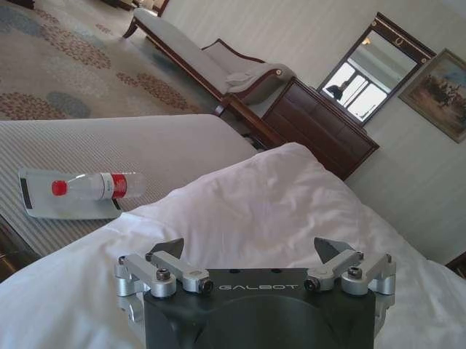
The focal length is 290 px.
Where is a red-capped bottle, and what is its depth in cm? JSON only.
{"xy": [95, 186], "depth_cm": 63.1}
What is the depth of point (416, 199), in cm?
329.1
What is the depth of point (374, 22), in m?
3.04
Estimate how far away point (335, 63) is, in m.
3.29
